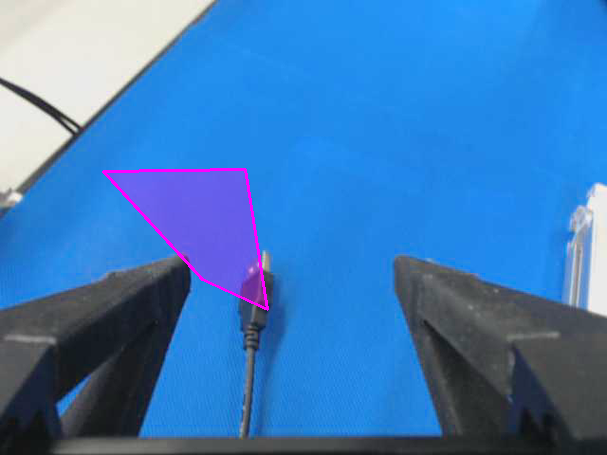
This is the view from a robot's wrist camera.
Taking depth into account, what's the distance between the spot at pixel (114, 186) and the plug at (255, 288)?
I'd say 106 mm.
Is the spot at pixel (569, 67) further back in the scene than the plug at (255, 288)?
yes
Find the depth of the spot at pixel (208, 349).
The camera is 265 mm from the spot at pixel (208, 349).
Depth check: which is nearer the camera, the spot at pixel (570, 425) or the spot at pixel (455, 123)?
The spot at pixel (570, 425) is in front.
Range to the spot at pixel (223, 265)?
295 mm from the camera.
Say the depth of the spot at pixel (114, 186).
Maybe 322 mm.
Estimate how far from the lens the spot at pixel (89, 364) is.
Looks like 102 mm.
